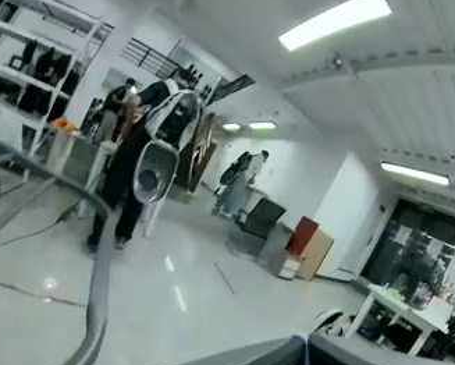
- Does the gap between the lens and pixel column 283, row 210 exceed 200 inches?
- no
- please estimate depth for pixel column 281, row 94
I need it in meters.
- 3.644 meters
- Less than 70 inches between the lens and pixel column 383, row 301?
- yes
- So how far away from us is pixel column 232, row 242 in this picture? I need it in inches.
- 148.0 inches
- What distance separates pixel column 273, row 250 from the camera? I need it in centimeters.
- 326.7 centimeters
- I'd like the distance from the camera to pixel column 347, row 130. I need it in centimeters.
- 354.5 centimeters
